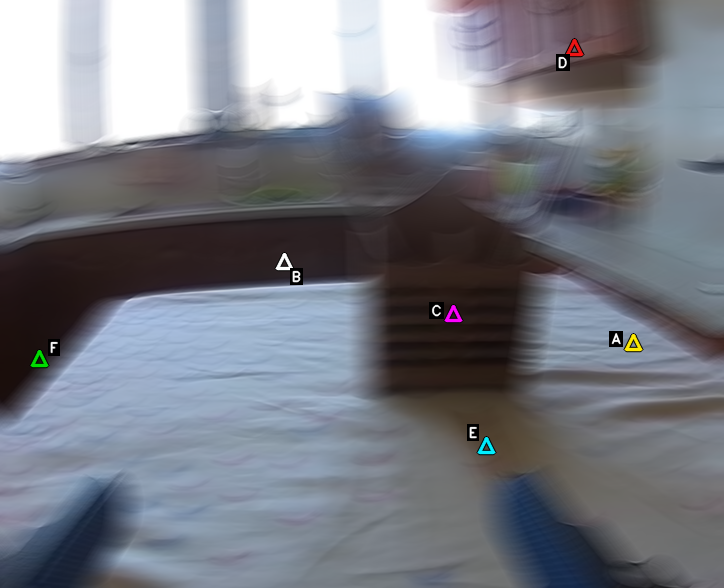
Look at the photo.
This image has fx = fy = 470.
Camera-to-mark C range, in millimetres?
383
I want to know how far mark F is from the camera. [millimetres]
1347
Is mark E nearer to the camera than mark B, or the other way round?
mark E
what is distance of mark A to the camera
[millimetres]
520
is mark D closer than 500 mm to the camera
no
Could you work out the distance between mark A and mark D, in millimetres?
987
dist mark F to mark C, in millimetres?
1543
